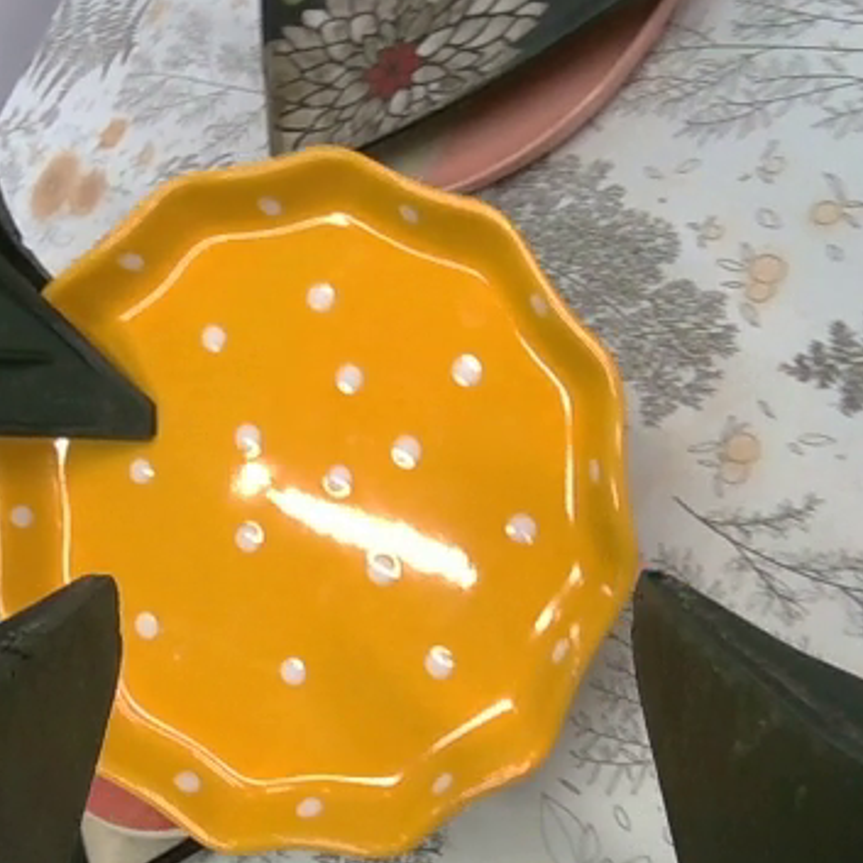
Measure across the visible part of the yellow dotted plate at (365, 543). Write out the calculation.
True span: about 18.7 cm
Opposite edges: (131, 217), (494, 786)
Span in the image = sqrt((494 - 131)^2 + (786 - 217)^2) = 675 px
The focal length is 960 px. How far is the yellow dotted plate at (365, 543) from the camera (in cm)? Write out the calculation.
Distance = focal length * true span / span in the image = 960 * 18.7 / 675 = 26.6 cm
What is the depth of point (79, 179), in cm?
57.5
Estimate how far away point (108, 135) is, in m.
0.570
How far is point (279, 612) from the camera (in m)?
0.279
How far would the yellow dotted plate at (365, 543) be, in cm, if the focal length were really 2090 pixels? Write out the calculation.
Distance = focal length * true span / span in the image = 2090 * 18.7 / 675 = 57.9 cm
